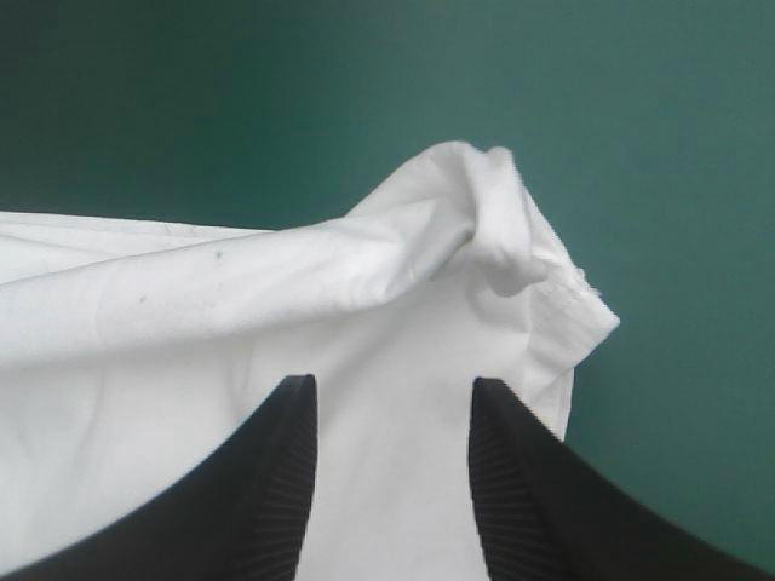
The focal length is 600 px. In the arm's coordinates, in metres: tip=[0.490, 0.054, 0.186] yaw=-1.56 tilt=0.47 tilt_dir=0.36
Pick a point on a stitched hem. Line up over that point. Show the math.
Stitched hem: at (569, 292)
Going straight down, the gripper lands at: (434, 373)
Gap right in the picture ≈ 0.047 m
Gap up in the picture ≈ 0.030 m
Picture right, in the arm's axes = (cos(yaw), sin(yaw)) = (cos(-1.56), sin(-1.56)) = (0.011, -1.000)
Picture up, in the arm's axes = (-sin(yaw), cos(yaw)) = (1.000, 0.011)
Move = gap right × picture right + gap up × picture up = 0.047 × (0.011, -1.000) + 0.030 × (1.000, 0.011) = (0.031, -0.047) m
New position = tip + move = (0.490, 0.054) + (0.031, -0.047) = (0.521, 0.007) m
Length of the move = √(0.031² + (-0.047)²) = 0.056 m
Lined up already (within 0.02 m)? 0.056 ≥ 0.02, so no
